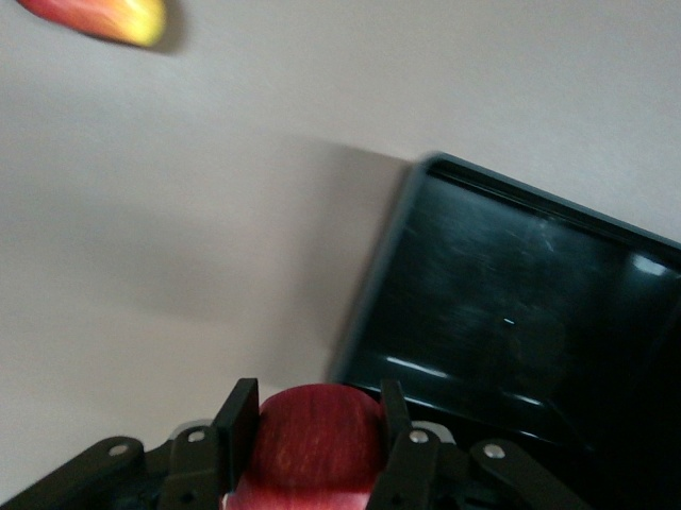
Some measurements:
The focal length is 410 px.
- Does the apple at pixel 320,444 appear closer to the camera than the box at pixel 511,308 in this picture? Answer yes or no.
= Yes
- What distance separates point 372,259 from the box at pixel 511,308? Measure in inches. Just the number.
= 5.7
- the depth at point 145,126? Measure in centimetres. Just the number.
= 35.5
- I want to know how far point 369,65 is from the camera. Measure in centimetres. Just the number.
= 34.1
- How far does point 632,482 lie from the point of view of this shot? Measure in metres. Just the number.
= 0.397
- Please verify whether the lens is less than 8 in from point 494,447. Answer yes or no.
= Yes
